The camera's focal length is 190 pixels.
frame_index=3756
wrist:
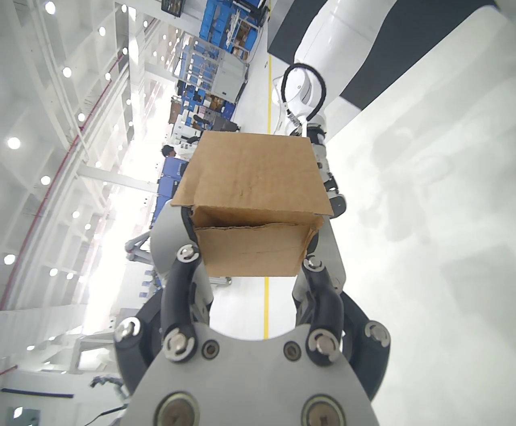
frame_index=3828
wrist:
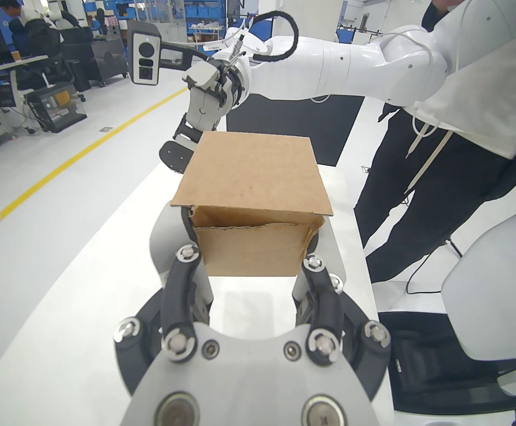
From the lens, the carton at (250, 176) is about 11.3 cm away.
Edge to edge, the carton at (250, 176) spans 8.2 cm.
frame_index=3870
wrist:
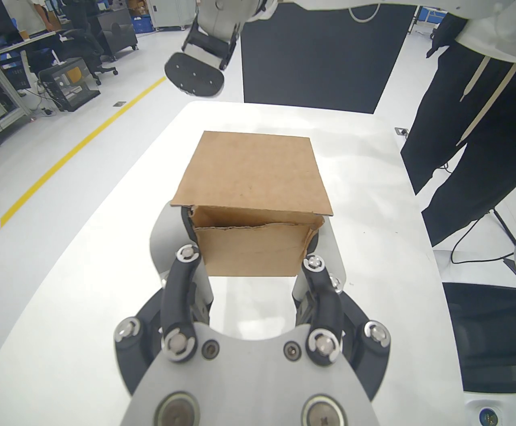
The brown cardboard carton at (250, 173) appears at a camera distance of 11.4 cm.
